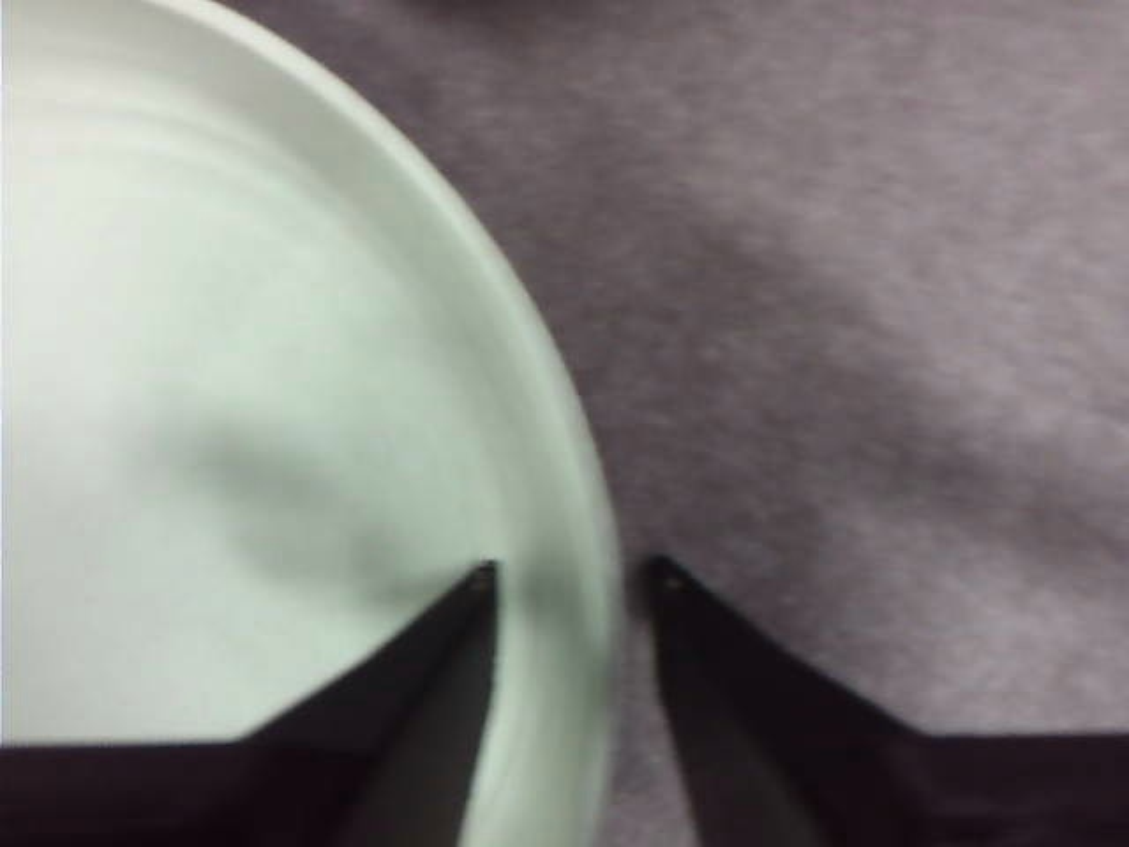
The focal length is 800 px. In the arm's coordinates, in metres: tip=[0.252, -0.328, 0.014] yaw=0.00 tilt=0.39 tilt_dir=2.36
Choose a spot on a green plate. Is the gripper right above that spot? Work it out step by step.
Green plate: pixel (291, 404)
Where the gripper would land: (576, 586)
Error right in the image ≈ -0.048 m
Error up in the image ≈ 0.030 m
Image right, in the arm's axes = (cos(yaw), sin(yaw)) = (cos(0.00), sin(0.00)) = (1.000, 0.000)
Image up, in the arm's axes = (-sin(yaw), cos(yaw)) = (0.000, 1.000)
Move = error right · image right + error up · image up = -0.048 · (1.000, 0.000) + 0.030 · (0.000, 1.000) = (-0.048, 0.030) m
Goal = tip + move = (0.252, -0.328) + (-0.048, 0.030) = (0.204, -0.298) m
Distance to move = √((-0.048)² + 0.030²) = 0.057 m
Lined up (within 0.02 m)? 0.057 ≥ 0.02, so no
